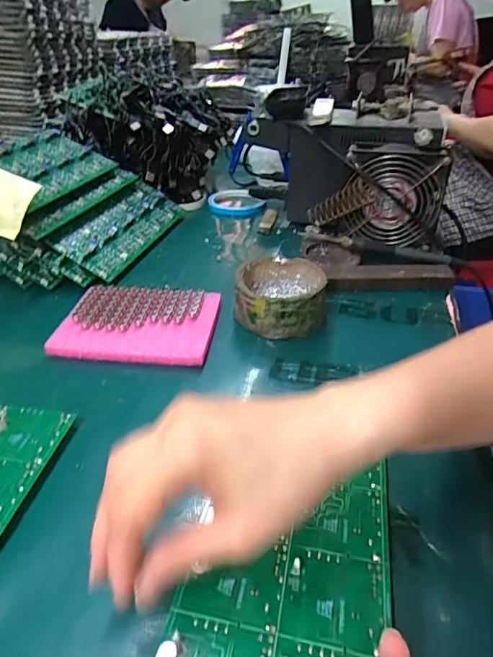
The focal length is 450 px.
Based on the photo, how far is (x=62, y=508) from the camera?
27.9cm

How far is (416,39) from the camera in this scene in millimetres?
2314

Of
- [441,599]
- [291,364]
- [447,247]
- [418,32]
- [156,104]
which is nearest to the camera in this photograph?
[441,599]

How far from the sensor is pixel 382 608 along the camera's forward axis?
0.226 metres

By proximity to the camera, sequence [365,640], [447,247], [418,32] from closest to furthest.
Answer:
1. [365,640]
2. [447,247]
3. [418,32]

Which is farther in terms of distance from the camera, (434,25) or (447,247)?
(434,25)

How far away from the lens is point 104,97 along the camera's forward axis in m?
0.675

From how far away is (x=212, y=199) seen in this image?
2.330 ft

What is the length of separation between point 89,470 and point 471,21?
9.161 feet

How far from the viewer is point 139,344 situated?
0.398m

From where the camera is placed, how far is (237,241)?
60.7cm

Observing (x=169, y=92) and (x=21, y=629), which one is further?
(x=169, y=92)

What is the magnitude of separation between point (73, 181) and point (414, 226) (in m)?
0.422

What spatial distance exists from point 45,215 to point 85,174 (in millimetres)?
101

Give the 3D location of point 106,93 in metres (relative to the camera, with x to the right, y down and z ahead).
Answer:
(-0.213, -0.358, 0.678)

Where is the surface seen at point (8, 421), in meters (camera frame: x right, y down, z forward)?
(-0.175, 0.068, 0.327)

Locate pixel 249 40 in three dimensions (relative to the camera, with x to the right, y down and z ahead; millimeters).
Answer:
(6, -678, 1051)

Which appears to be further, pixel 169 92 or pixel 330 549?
pixel 169 92

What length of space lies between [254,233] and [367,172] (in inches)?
6.63

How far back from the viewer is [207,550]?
0.655ft

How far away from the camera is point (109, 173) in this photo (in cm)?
60.3

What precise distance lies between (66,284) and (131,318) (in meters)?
0.115

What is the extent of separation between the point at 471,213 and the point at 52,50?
0.924 meters
